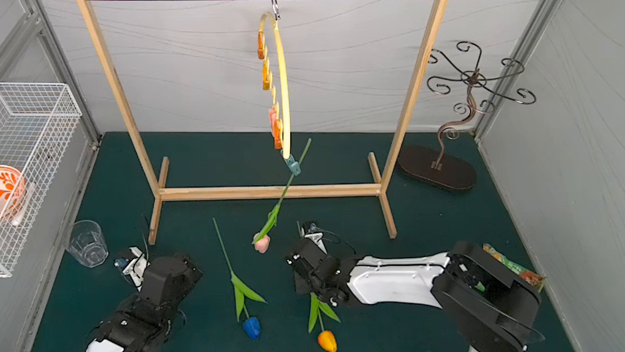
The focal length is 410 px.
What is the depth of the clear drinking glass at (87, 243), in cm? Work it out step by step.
True size ≈ 11.2 cm
Edges: (87, 219), (87, 267)
Size in pixels = 267 - 219 = 48 px
Depth = focal length * true size / size in pixels = 410 * 11.2 / 48 = 95.7 cm
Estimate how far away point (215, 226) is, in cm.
103.2
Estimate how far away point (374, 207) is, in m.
1.093
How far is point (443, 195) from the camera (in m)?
1.109
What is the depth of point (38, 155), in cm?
68.0
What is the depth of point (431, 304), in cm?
54.6
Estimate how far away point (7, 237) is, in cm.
60.6
